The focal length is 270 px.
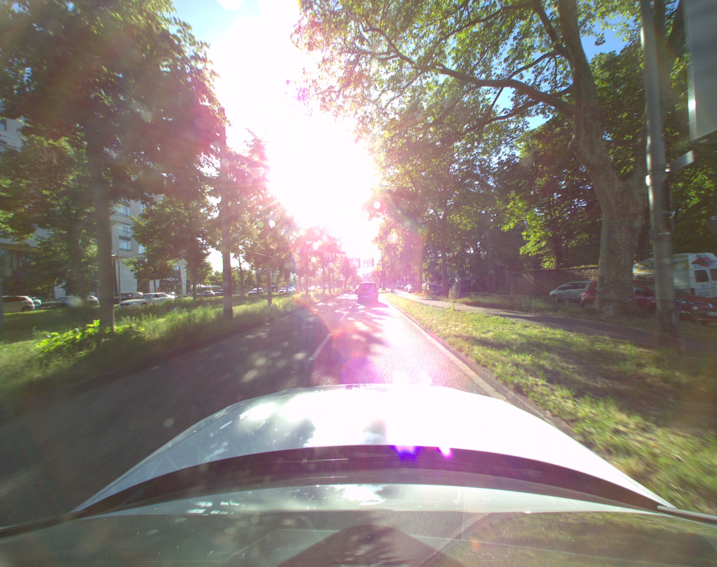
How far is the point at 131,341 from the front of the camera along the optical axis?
5.24 metres

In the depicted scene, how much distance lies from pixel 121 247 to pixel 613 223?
203 ft

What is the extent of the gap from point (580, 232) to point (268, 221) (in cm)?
1917

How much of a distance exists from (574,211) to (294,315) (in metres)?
20.9

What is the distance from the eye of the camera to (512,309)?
39.0ft

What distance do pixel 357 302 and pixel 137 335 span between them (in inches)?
761

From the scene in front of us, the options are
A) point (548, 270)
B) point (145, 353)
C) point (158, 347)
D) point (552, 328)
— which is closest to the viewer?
point (145, 353)

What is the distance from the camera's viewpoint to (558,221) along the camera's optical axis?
20716mm

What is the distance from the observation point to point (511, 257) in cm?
4316

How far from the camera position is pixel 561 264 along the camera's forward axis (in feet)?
84.2

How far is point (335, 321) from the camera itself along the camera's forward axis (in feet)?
36.7

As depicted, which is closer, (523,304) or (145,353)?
(145,353)

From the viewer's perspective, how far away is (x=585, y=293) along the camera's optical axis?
11.3 m

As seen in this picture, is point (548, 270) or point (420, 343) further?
point (548, 270)

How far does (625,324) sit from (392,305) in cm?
1346

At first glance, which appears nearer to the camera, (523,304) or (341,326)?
(341,326)

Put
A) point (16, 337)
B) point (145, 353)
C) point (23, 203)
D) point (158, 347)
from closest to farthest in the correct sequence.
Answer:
point (145, 353)
point (158, 347)
point (16, 337)
point (23, 203)

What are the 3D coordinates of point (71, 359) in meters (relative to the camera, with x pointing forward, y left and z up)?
(5.10, 5.56, -1.46)

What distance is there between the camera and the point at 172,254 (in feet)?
78.0

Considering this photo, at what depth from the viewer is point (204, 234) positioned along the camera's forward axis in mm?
26340

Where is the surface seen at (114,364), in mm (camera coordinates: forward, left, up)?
(4746, 4406, -1433)

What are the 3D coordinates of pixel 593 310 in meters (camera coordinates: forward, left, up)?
(8.58, -7.36, -0.91)

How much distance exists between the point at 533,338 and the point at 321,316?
927 cm
